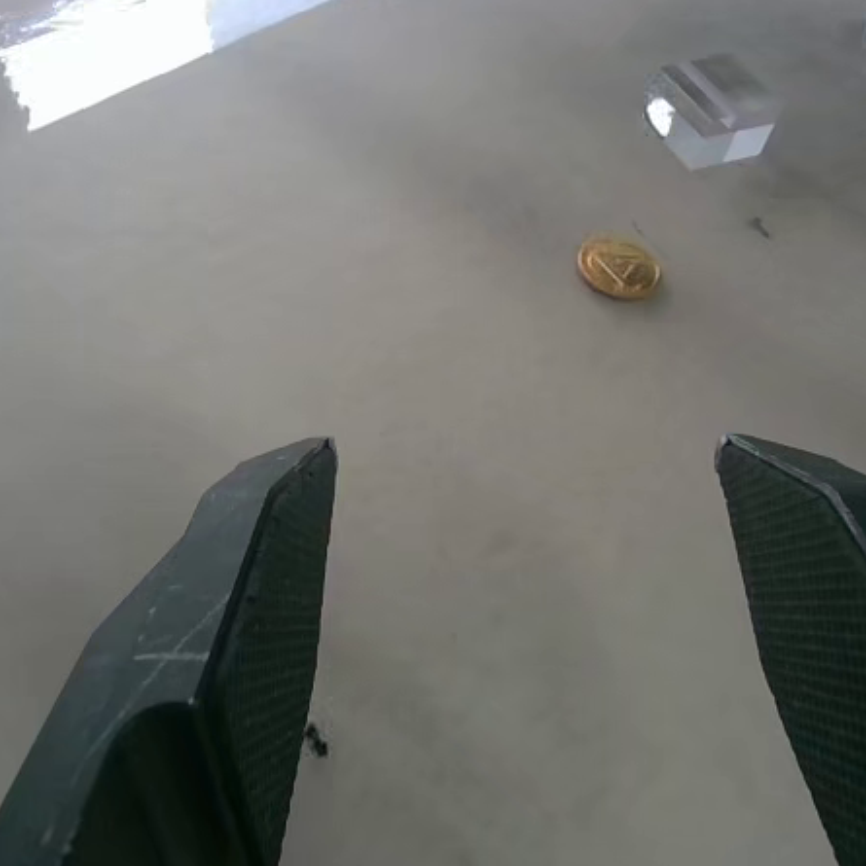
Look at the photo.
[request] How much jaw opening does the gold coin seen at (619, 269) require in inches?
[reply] 0.9
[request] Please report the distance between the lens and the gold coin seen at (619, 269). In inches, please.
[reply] 8.2
